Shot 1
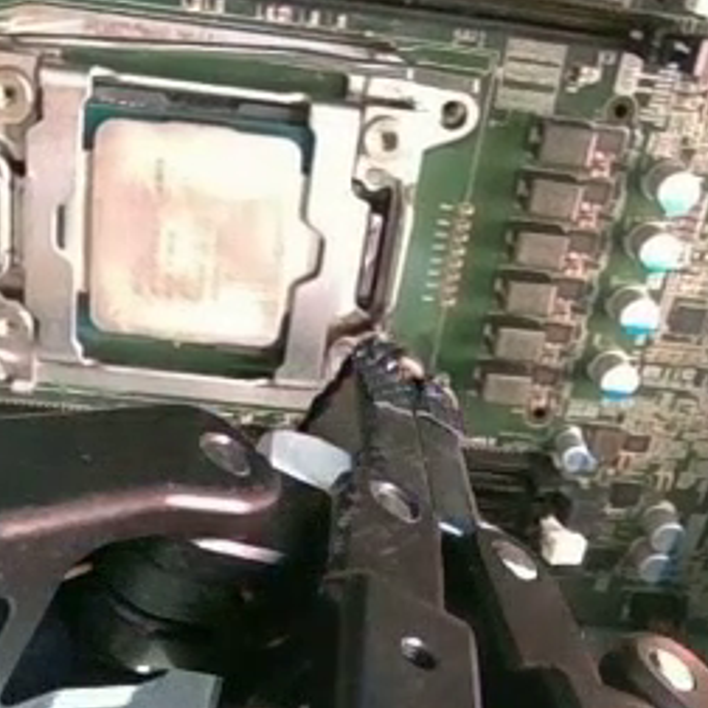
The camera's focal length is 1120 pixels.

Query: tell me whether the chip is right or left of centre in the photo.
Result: left
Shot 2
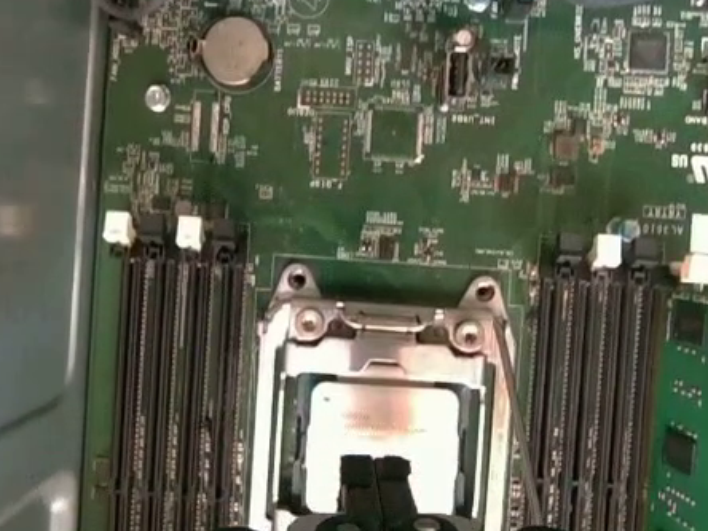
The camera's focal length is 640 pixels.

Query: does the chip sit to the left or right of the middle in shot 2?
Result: right
